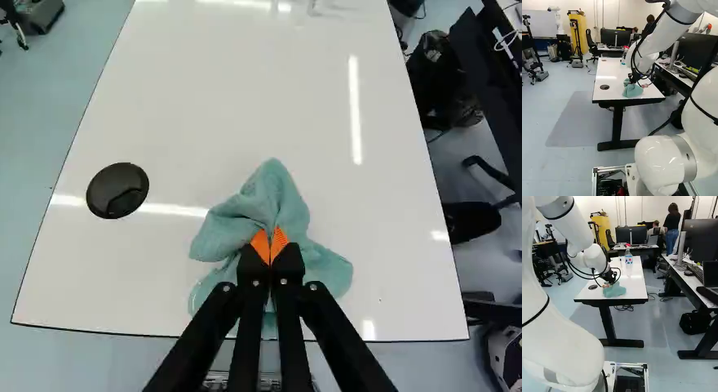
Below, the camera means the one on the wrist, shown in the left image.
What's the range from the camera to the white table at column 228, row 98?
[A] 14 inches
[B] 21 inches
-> A
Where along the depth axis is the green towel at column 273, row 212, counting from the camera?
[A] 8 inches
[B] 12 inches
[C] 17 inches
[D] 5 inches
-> A
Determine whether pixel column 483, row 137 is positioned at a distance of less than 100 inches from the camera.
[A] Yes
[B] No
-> A
